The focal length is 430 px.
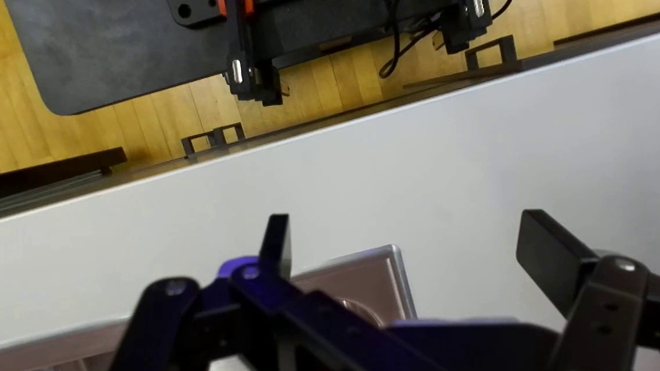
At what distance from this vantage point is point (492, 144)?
0.353m

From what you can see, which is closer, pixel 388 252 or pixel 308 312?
pixel 308 312

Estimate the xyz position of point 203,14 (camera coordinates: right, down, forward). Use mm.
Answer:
(-109, -148, 368)

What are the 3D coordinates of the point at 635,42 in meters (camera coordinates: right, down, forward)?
(0.238, -0.112, 0.336)

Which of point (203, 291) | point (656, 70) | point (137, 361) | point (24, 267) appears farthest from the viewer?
point (24, 267)

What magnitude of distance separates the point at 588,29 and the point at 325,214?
1.240 m

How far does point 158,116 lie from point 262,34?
3.641 feet

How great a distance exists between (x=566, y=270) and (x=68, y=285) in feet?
1.336

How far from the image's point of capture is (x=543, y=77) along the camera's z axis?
34.3cm

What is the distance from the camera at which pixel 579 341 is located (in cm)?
8.2

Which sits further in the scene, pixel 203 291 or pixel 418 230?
pixel 418 230

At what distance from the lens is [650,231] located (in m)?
0.362

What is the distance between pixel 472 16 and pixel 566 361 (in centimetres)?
34.3

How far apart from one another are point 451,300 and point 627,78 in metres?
0.229

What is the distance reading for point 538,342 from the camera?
9.2 centimetres

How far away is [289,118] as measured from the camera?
1316mm

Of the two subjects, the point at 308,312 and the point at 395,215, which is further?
the point at 395,215

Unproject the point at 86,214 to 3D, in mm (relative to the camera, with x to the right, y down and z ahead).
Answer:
(-215, 26, 375)

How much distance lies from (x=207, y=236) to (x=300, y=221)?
0.273ft

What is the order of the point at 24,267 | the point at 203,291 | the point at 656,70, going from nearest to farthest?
1. the point at 203,291
2. the point at 656,70
3. the point at 24,267

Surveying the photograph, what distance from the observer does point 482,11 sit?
0.362 meters

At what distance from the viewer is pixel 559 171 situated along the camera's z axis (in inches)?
13.97

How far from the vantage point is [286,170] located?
363mm
